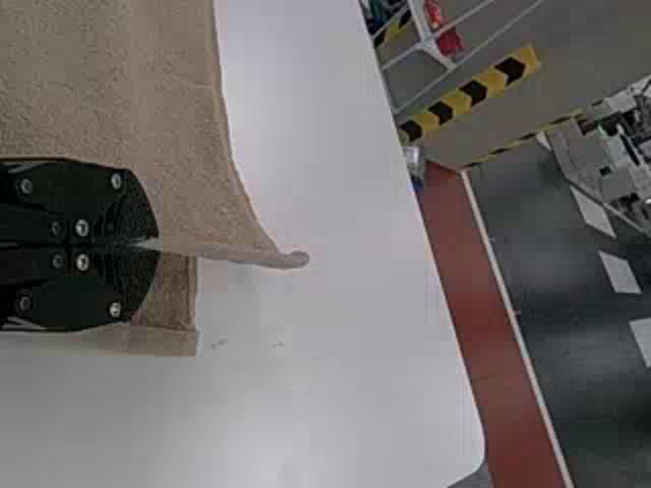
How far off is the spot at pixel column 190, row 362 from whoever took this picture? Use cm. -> About 28 cm
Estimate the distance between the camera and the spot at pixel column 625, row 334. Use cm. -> About 528 cm
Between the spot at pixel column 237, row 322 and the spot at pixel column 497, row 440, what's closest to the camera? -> The spot at pixel column 237, row 322
